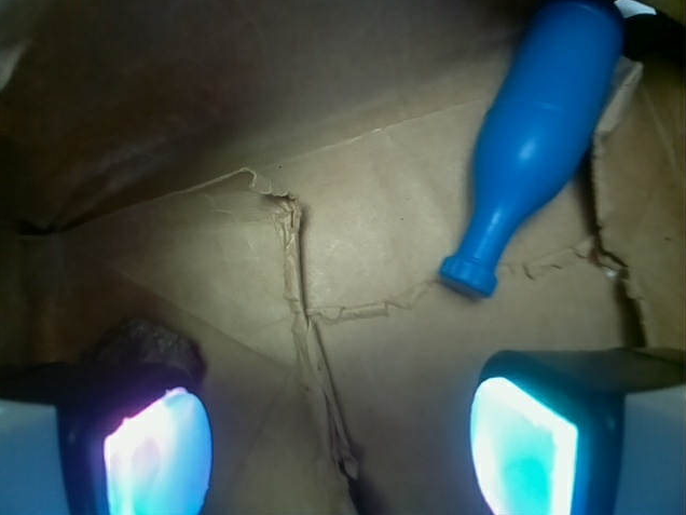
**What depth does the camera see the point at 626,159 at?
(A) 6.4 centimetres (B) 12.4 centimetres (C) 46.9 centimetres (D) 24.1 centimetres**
B

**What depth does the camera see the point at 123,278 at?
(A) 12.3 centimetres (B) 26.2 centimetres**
A

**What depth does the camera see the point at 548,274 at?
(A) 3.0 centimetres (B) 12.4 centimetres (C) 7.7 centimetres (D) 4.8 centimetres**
B

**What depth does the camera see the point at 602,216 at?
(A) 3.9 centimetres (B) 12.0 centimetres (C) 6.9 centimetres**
B

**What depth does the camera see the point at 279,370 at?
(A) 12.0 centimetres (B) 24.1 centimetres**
A

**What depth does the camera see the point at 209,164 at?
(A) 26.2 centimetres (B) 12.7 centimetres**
B

